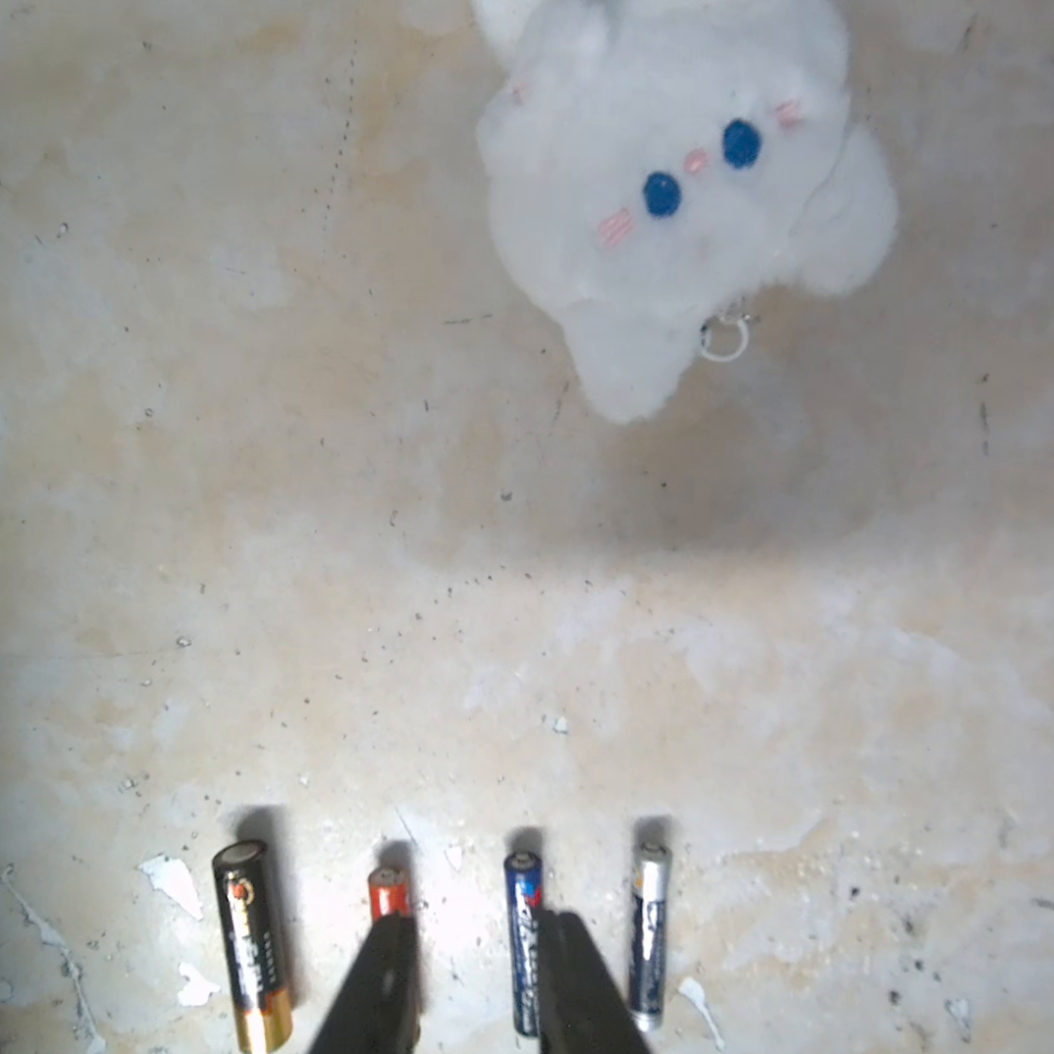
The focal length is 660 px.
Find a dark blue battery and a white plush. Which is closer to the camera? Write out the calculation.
Dark blue battery: at (521, 865), depth ≈ 16.5 cm
White plush: at (633, 79), depth ≈ 11.6 cm
Comparison: 11.6 < 16.5
Closer to the camera: white plush
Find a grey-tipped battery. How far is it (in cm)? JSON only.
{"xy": [653, 856], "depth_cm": 16.2}
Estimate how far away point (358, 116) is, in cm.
15.8
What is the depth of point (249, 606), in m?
0.17
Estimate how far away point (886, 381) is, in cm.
15.4
